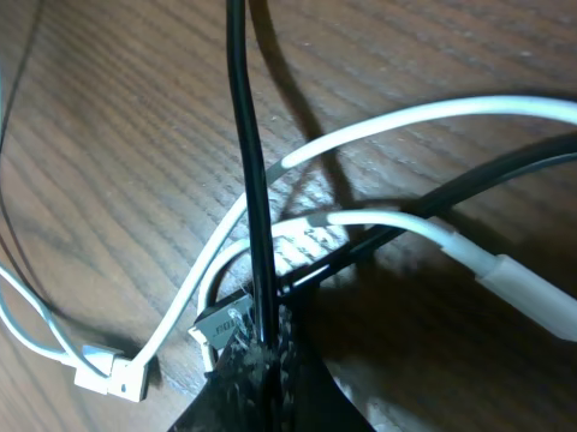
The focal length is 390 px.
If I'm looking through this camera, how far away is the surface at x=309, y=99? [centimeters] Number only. 8.8
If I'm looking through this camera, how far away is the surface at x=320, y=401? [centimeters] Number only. 5.9
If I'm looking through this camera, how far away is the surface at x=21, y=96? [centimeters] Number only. 13.4
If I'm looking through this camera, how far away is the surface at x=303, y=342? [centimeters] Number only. 8.0
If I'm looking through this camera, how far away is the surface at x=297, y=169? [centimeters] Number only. 9.1
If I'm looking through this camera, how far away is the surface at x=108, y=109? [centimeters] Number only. 11.5
